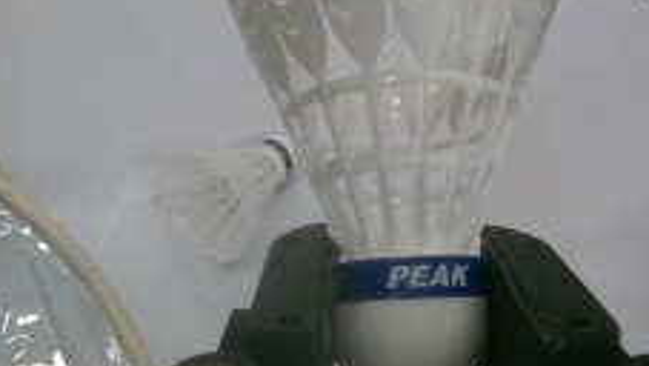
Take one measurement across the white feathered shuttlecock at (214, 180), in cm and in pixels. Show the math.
True size ≈ 5.9 cm
Endpoints: (173, 158), (264, 207)
Apparent size = √((264 − 173)² + (207 − 158)²) = 103 px
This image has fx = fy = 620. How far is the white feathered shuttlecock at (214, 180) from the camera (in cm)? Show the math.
Distance = focal length × true size ÷ apparent size = 620 × 5.9 ÷ 103 = 35.5 cm
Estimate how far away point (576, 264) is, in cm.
42.3
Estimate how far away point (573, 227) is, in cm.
43.3
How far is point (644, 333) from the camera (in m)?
0.42
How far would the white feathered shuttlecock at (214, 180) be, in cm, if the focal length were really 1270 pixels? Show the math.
Distance = focal length × true size ÷ apparent size = 1270 × 5.9 ÷ 103 = 72.7 cm
